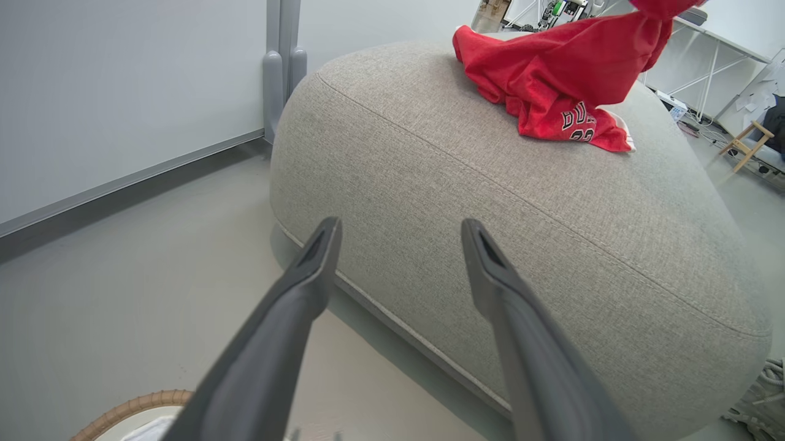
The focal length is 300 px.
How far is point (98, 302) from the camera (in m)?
0.388
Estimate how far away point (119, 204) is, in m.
0.501
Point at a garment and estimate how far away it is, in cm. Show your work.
Location: (562, 71)
Edge pixels: (575, 21), (594, 145)
Apparent size = sqrt((594 - 575)**2 + (145 - 21)**2) = 125 px
Physical size ~ 12.1 cm
Depth = focal length * physical size / apparent size = 300 * 12.1 / 125 = 29.0 cm
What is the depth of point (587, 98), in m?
0.285
